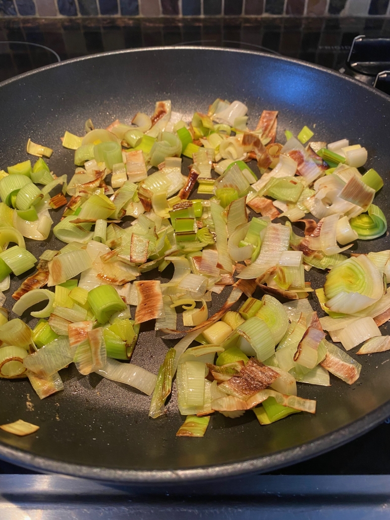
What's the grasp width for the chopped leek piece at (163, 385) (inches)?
0.3 inches.
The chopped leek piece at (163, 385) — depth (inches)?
10.1 inches.
